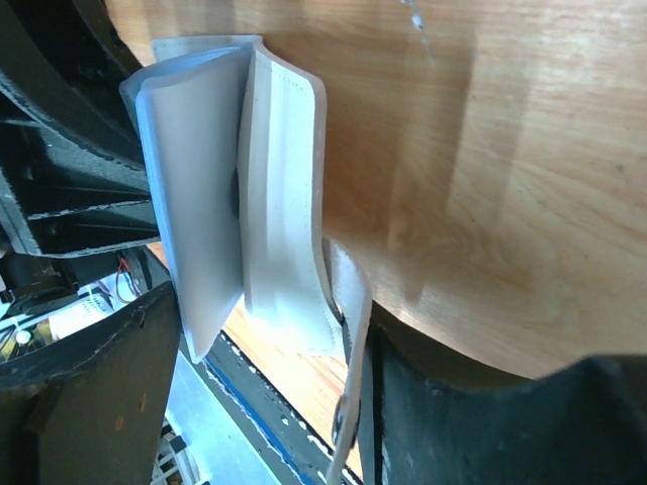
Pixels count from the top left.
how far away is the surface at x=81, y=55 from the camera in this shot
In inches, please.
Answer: 5.9 inches
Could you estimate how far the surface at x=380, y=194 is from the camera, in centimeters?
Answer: 14.1 centimeters
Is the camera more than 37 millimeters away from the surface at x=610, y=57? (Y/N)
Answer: Y
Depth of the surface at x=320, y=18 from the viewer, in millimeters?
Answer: 130 millimeters
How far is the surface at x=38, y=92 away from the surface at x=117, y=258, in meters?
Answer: 0.431 meters
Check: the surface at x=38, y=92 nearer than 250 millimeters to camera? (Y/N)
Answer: Y
